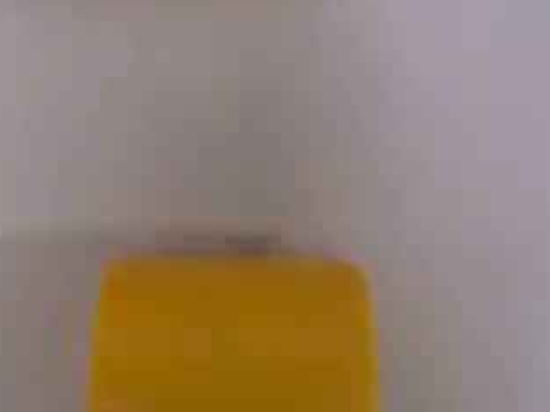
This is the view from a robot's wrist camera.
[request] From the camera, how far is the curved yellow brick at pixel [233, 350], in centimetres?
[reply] 7.6
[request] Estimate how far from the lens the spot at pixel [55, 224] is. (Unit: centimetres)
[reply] 9.4
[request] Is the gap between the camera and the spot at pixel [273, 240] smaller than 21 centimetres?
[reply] Yes.
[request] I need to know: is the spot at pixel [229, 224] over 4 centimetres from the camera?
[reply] Yes.
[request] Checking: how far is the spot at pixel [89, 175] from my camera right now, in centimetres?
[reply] 9.3
